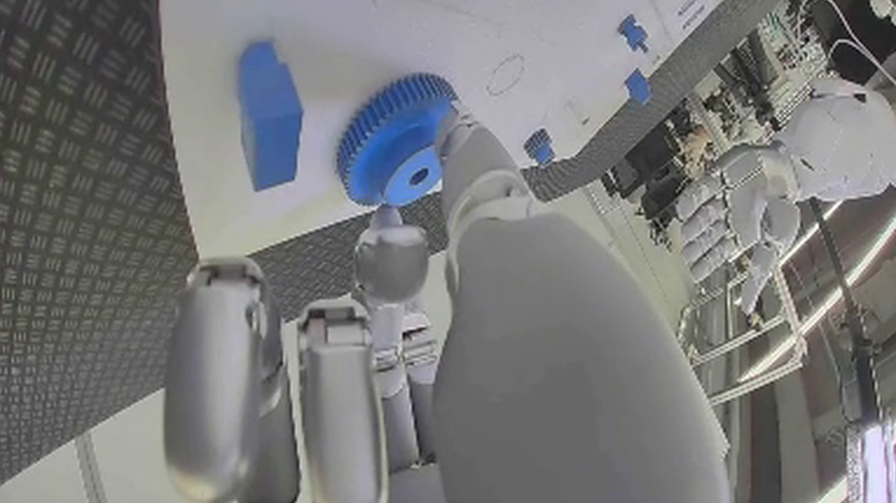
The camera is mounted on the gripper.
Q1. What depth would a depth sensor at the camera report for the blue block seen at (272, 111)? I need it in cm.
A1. 6.0

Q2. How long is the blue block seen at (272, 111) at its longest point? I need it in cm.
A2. 3.1

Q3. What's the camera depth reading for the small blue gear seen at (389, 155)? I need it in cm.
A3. 11.8

